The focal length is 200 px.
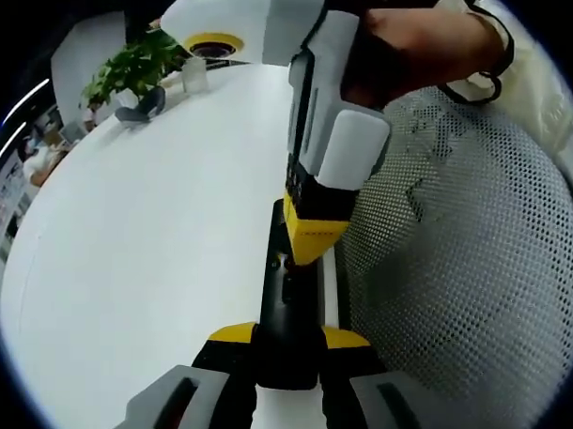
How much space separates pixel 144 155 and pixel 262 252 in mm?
295

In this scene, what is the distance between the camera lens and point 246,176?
21.8cm

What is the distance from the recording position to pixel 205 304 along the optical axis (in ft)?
0.420

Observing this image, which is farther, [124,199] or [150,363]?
[124,199]

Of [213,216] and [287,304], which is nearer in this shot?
[287,304]

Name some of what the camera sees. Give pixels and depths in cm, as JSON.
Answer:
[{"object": "long black remote control", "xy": [289, 304], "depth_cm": 11.7}]

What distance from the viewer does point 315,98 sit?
0.211 ft

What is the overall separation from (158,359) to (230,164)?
0.221 meters

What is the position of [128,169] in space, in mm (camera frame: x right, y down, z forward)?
(-268, -81, 252)

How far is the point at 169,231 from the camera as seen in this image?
171mm

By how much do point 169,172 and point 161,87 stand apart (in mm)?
427

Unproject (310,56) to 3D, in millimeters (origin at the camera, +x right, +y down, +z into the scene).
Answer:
(11, -77, 74)

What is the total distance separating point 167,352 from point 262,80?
75.9 cm

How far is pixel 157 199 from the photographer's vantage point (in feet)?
0.657

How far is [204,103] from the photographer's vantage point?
42.8 cm

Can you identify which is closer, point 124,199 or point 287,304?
point 287,304

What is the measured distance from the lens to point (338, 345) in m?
0.080

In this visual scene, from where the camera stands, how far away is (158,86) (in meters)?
0.407
